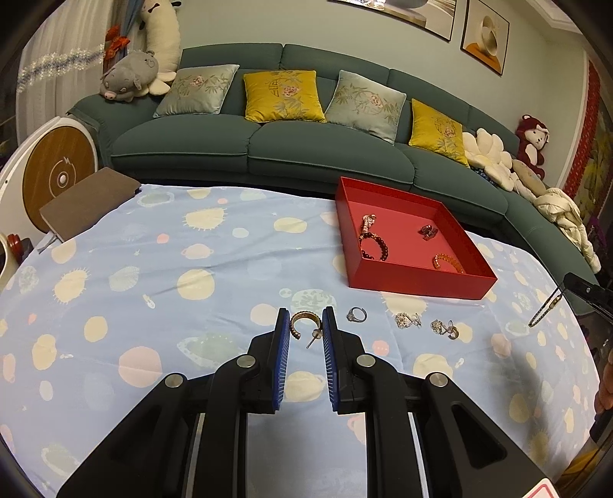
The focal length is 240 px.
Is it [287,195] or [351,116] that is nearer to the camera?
[287,195]

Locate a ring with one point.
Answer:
[356, 315]

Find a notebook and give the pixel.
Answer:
(90, 202)

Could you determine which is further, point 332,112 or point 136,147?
point 332,112

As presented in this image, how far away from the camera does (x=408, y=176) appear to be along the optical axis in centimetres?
91.3

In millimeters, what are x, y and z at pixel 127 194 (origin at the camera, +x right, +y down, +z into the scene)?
(-347, -122, 348)

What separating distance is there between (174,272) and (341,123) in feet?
3.938

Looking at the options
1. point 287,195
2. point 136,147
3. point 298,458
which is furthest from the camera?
point 136,147

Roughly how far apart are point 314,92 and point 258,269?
1231mm

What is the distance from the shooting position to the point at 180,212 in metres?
0.340

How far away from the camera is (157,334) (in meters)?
0.191

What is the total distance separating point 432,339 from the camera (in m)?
0.244

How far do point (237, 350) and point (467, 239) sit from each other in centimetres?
40.7

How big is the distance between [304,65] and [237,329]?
1544 mm

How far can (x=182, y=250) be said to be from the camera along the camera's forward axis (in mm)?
283

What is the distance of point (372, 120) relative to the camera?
3.578ft

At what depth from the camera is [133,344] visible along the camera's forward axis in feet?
0.572

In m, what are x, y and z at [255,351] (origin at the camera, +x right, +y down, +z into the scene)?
(-0.021, 0.037, 0.088)

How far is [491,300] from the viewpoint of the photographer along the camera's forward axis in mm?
312
